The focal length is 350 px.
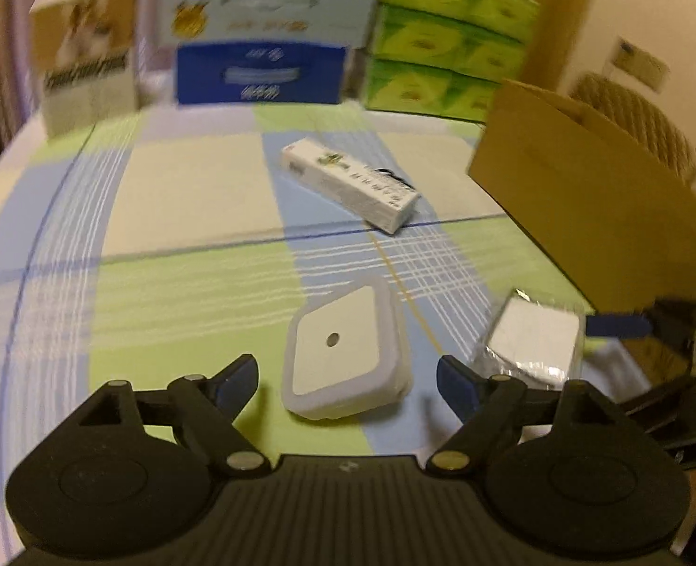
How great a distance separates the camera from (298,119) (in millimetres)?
401

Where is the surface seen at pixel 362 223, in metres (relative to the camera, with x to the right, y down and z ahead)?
(0.012, -0.050, 0.292)

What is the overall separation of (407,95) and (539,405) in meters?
0.485

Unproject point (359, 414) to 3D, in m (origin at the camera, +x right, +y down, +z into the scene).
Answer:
(0.006, 0.071, 0.182)

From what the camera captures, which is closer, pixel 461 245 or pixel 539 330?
pixel 539 330

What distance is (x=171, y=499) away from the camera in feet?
0.151

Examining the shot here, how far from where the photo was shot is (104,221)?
235mm

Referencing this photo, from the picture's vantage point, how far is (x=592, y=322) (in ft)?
0.676

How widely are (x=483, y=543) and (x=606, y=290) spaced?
1.018 ft

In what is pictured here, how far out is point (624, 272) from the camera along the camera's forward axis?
0.778ft

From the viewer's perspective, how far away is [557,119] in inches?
10.18

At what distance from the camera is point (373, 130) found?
1.375 ft

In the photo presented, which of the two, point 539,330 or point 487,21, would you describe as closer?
point 539,330

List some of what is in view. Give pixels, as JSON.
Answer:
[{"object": "square white plastic night-light plug", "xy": [342, 351]}]

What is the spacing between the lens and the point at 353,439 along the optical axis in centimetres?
17.1

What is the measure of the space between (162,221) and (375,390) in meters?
0.218

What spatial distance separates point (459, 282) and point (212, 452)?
0.239 m

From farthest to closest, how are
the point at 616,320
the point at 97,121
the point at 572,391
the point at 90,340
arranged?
the point at 97,121
the point at 616,320
the point at 90,340
the point at 572,391
